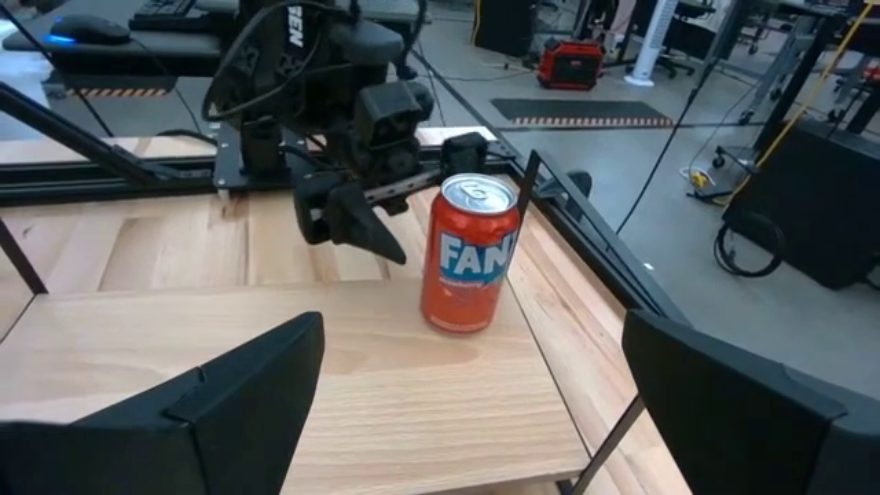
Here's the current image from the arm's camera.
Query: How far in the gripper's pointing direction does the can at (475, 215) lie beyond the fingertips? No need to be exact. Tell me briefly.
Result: About 192 millimeters along the axis.
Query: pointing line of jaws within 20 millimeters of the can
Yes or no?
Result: no
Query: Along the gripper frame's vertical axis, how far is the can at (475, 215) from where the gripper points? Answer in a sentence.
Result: You'd move 27 millimeters down.
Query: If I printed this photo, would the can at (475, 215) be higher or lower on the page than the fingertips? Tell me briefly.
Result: The can at (475, 215) is higher in the photo.
